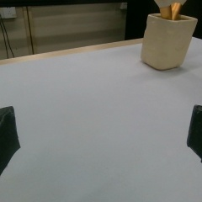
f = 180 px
To fit around the cup at [167, 40], the fingers should spread 0.097 m.
